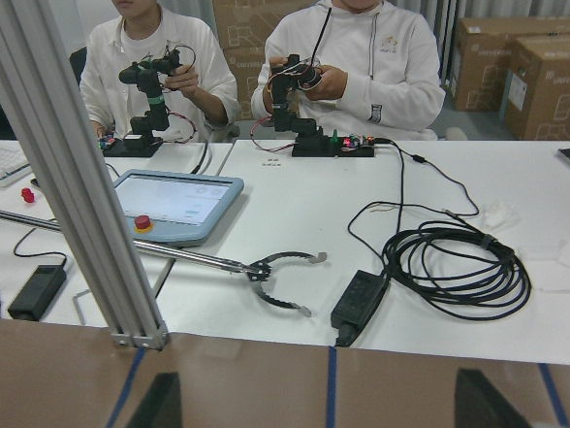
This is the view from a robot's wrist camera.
more distant: point [71, 152] or point [480, 330] ... point [480, 330]
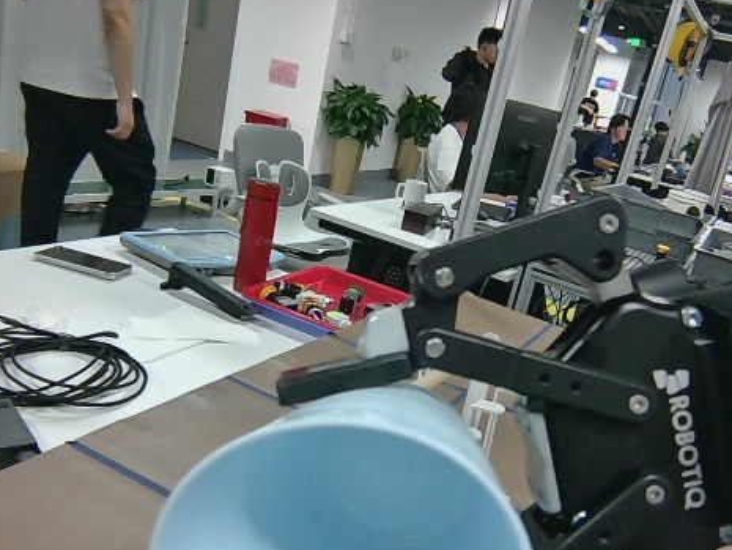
more distant: point [227, 341] or point [106, 465] ... point [227, 341]
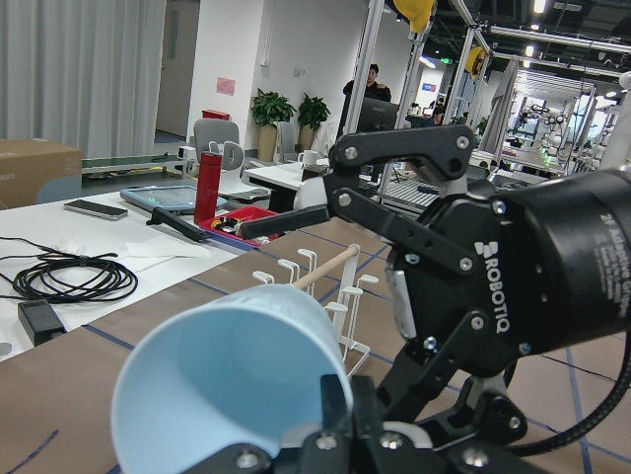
more distant: point [205, 188] or point [128, 360] ... point [205, 188]
